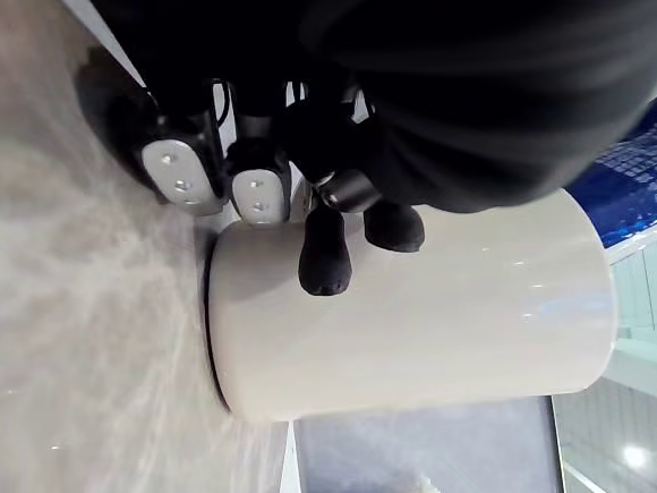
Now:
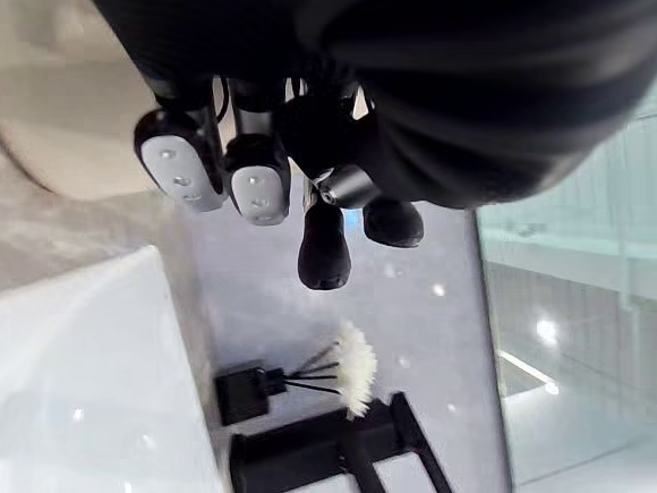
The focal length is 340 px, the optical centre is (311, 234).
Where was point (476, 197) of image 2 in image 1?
on the gripper
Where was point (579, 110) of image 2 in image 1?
on the gripper
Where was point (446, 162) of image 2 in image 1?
on the gripper
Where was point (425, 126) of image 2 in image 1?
on the gripper
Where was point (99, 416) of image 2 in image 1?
out of view
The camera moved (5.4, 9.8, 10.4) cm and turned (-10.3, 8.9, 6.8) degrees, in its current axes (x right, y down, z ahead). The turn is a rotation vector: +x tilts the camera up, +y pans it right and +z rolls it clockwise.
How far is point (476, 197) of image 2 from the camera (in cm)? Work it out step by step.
Same point in image 1: it moves with the camera, so can't triangulate
Depth by eye ≈ 6.6 cm
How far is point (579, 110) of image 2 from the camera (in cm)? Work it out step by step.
Same point in image 1: it moves with the camera, so can't triangulate
Depth by eye ≈ 4.6 cm
